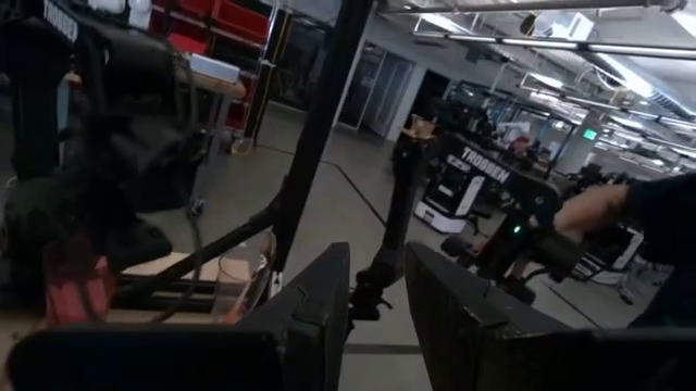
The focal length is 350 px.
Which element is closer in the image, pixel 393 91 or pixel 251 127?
pixel 251 127

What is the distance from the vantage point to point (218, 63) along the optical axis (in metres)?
2.375

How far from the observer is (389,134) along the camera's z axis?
20.749 ft

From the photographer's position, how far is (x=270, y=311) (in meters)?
0.063

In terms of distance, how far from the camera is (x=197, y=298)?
0.669 meters

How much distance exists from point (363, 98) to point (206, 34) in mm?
3137

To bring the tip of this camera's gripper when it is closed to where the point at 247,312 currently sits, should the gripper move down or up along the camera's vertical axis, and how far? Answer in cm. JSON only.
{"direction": "down", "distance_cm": 18.7}

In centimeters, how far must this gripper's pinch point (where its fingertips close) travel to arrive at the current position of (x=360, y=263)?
292.3

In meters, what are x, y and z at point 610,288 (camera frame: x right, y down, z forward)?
(3.322, 1.145, 4.445)

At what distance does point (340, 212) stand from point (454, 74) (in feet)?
11.646

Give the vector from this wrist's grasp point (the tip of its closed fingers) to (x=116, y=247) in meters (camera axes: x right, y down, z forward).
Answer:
(-0.248, 0.030, 0.247)

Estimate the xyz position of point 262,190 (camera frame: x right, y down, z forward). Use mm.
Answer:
(-907, -85, 3643)

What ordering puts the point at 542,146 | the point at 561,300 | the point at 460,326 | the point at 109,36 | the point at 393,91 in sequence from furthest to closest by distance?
the point at 393,91 → the point at 542,146 → the point at 561,300 → the point at 109,36 → the point at 460,326

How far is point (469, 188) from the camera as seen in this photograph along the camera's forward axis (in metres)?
4.212

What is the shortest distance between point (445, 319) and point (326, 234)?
323.6 cm

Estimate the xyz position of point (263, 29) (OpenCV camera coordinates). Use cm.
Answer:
(-104.0, -202.9, 419.9)

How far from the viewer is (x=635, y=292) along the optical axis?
4332 mm

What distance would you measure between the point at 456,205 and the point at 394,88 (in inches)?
111.30

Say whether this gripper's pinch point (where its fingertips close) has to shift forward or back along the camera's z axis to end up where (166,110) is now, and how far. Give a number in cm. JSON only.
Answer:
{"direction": "forward", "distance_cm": 24.7}

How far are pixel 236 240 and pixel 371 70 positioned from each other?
6.099 m

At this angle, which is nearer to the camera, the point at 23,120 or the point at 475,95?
the point at 23,120

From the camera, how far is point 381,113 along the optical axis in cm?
633.7

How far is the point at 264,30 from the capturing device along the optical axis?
4205 millimetres

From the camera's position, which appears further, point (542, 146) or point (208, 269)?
point (542, 146)

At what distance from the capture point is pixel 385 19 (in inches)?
233.39

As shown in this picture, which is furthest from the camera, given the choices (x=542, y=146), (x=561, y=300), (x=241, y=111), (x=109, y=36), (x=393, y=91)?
(x=393, y=91)

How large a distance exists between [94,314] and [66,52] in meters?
0.365
